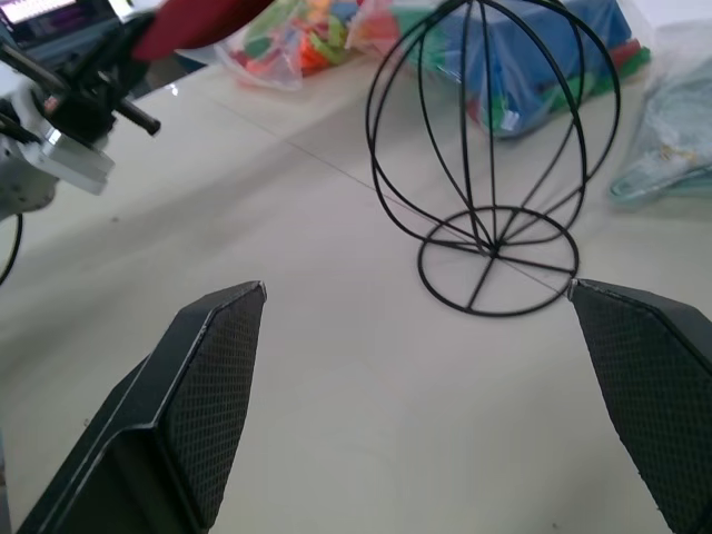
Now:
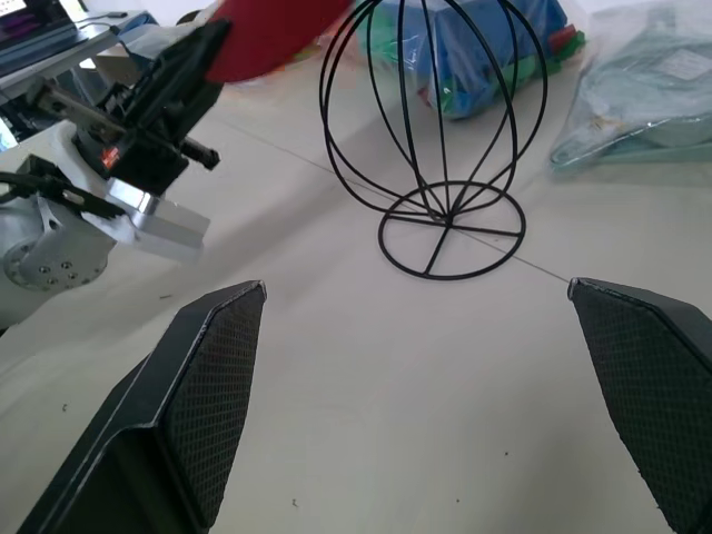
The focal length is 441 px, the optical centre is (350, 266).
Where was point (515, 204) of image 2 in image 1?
[568, 236]
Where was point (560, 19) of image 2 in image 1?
[623, 33]
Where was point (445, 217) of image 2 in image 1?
[491, 247]
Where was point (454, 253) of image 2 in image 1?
[499, 287]
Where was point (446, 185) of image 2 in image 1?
[493, 210]
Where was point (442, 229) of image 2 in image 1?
[486, 259]
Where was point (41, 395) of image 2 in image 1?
[61, 406]
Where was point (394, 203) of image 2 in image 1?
[434, 227]
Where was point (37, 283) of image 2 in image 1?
moved
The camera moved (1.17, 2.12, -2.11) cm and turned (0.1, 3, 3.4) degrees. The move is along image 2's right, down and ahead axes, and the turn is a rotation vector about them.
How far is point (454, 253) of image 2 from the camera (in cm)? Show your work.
Match in image 1: (499, 287)
Lens distortion: small
With the camera's turn undone = (499, 287) rotated by (-0.1, -3, -3.4) degrees = (475, 279)
Disparity in y = 279 - 253 = 26 px
Pixels from centre = 279 - 266 = 13 px
Depth = (focal length · move down - pixels from centre · move ahead) / disparity = (441 · 2.12 - 13 · (-2.11)) / 26 = (934.92 - (-27.43)) / 26 = 962.35 / 26 = 37.0 cm
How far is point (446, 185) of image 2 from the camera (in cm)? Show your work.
Match in image 1: (493, 210)
Lens distortion: small
With the camera's turn undone = (493, 210) rotated by (-0.1, -3, -3.4) degrees = (464, 204)
Disparity in y = 204 - 185 = 19 px
Pixels from centre = 204 - 266 = -62 px
Depth = (focal length · move down - pixels from centre · move ahead) / disparity = (441 · 2.12 - (-62) · (-2.11)) / 19 = (934.92 - 130.82) / 19 = 804.1 / 19 = 42.3 cm
